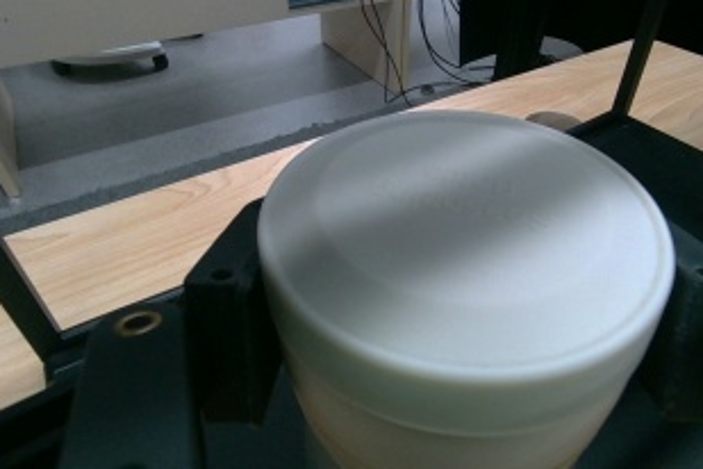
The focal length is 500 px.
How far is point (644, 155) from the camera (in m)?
0.327
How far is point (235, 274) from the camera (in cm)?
7.4
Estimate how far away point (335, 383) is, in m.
0.062
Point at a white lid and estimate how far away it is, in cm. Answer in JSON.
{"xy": [467, 251], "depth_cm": 6.7}
